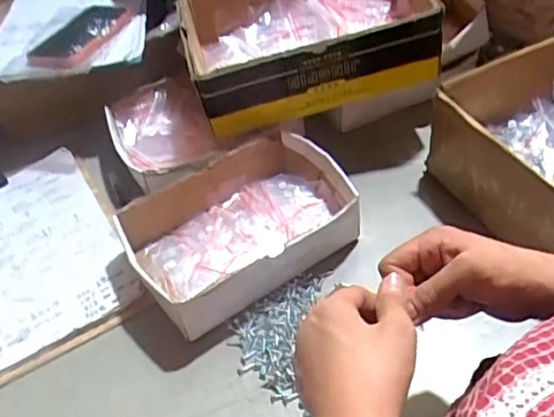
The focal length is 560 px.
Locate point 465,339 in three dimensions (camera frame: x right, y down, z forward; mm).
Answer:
(190, 132, 563)

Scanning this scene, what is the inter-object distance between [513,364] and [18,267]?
57.7cm

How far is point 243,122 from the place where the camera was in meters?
0.737

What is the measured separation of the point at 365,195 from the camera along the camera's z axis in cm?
70.1

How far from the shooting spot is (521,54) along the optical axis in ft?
2.179

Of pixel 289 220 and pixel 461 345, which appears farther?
pixel 289 220

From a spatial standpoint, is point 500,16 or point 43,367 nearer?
point 43,367

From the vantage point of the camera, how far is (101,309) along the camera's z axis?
623 mm

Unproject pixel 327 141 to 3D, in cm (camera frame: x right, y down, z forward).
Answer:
(7.6, -10.0, 83.4)

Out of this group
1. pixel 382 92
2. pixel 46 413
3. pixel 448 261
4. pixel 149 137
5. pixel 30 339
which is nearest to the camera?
pixel 448 261

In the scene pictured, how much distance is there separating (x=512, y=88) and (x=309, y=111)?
25.6 cm

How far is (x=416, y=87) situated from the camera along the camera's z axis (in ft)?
2.502

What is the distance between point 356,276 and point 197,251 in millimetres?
189

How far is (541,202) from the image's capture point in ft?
1.842

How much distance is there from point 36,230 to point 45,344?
0.193m

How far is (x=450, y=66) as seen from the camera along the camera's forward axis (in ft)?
2.417

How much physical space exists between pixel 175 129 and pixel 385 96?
1.019 feet

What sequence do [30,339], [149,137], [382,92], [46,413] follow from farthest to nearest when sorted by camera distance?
[149,137] > [382,92] > [30,339] > [46,413]

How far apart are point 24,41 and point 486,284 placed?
86.0cm

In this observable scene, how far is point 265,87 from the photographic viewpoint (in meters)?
0.698

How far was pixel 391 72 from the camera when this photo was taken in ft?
2.277

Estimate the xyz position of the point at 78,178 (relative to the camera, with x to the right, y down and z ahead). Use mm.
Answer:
(-286, -43, 804)

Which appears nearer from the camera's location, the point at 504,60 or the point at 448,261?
the point at 448,261
